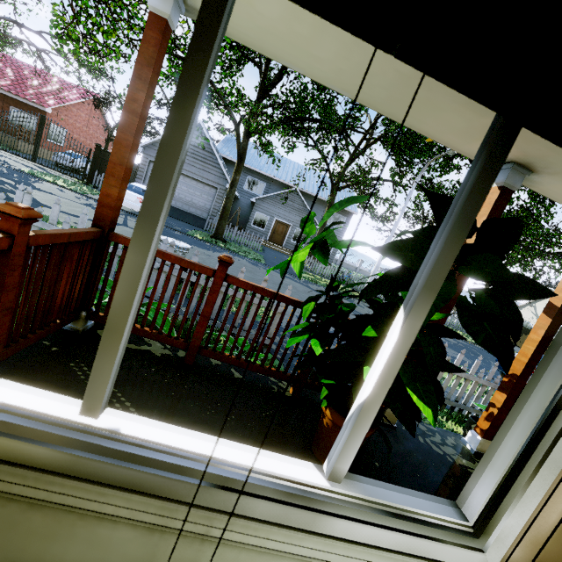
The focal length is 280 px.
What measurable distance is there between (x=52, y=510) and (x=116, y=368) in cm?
41

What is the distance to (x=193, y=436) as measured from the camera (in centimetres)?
83

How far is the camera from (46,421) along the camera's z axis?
2.39ft

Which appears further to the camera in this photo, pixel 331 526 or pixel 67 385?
pixel 67 385

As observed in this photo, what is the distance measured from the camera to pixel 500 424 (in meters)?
3.11

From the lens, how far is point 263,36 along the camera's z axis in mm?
2146

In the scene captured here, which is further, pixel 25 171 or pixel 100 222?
pixel 25 171

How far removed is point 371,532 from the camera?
0.86 m

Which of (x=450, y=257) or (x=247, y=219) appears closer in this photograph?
(x=450, y=257)

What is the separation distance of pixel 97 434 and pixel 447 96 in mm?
2700

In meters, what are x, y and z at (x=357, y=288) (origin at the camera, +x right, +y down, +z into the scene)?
(5.73, 0.56, 20.95)

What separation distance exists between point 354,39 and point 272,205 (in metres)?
24.6

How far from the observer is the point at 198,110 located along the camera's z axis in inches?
25.5

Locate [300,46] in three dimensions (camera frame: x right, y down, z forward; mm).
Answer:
(147, -1745, 2088)

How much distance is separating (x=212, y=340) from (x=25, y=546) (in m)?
3.38

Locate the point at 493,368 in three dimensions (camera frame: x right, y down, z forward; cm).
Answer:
(386, 158, 509)

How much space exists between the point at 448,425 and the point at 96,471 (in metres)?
5.45

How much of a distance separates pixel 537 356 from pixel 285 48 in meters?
3.80

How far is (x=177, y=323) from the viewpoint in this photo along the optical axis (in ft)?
14.2

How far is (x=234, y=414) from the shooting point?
2238 millimetres

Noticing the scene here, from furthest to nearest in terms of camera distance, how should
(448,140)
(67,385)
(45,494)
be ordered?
(448,140) > (67,385) > (45,494)

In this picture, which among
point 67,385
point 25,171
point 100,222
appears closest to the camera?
point 67,385

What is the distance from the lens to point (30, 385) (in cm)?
178
